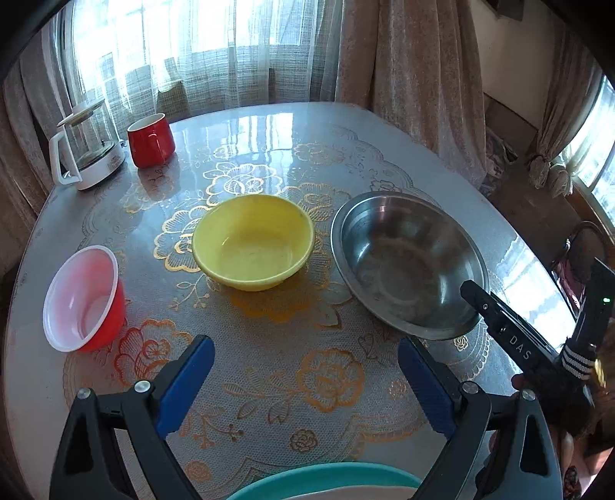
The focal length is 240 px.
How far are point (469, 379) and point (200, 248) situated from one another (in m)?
0.300

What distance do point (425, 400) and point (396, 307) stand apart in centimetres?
15.6

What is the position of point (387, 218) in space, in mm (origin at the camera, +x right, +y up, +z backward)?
(95, 57, -258)

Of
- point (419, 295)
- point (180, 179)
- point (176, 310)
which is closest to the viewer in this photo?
point (176, 310)

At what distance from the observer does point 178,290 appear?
21.5 cm

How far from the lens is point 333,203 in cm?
31.2

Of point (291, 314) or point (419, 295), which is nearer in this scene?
point (291, 314)

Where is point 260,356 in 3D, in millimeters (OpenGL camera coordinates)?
(-39, -76, -188)

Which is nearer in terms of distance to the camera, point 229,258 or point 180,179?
point 229,258

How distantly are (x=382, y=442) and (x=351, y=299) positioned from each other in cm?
14.0

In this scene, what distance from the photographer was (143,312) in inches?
7.73

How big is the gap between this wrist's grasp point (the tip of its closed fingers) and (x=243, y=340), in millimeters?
89

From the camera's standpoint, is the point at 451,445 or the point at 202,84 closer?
the point at 451,445

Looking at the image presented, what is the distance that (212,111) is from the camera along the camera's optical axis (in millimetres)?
692

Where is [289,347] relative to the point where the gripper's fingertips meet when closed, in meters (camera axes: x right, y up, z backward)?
(-0.014, -0.034, -0.065)

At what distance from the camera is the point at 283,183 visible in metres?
0.329

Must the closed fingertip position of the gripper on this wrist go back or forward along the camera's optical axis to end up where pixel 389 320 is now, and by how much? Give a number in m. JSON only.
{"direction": "forward", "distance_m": 0.030}

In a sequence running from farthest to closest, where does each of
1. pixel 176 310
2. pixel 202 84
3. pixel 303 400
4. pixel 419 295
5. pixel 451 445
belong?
pixel 202 84
pixel 419 295
pixel 176 310
pixel 303 400
pixel 451 445

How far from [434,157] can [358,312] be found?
1.572 feet

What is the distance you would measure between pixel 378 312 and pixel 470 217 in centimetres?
32.4

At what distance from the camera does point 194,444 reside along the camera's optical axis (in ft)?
0.443

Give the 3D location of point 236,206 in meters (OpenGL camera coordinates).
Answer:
(-0.074, 0.065, -0.241)

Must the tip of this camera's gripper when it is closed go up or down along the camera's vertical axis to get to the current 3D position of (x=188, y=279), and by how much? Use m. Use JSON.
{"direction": "up", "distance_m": 0.022}

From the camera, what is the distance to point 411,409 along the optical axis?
0.167m

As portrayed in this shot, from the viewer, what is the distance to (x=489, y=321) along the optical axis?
145mm

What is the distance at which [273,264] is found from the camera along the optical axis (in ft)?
0.787

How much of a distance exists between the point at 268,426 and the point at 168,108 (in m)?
0.993
